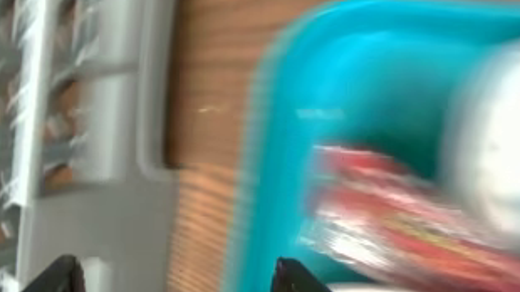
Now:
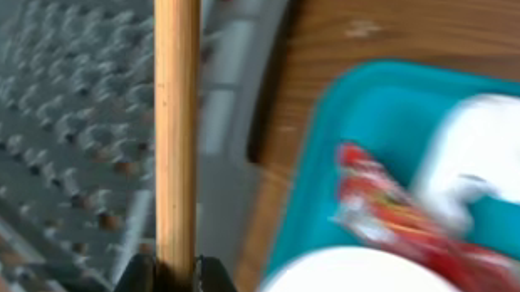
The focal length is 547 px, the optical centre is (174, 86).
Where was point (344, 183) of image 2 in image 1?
[332, 196]
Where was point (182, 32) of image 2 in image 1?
moved
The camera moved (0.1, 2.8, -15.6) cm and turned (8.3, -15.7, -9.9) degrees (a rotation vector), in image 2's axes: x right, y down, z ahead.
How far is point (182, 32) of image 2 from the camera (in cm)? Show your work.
Same point in image 1: it moved, so can't triangulate
Depth ≈ 8.3 cm
